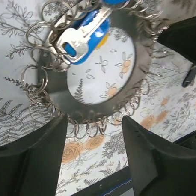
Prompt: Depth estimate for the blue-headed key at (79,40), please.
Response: 132 mm

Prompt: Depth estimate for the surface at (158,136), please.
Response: 93 mm

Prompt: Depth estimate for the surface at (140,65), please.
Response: 208 mm

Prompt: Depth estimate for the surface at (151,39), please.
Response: 192 mm

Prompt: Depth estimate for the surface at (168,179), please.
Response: 58 mm

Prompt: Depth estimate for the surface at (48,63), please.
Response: 141 mm

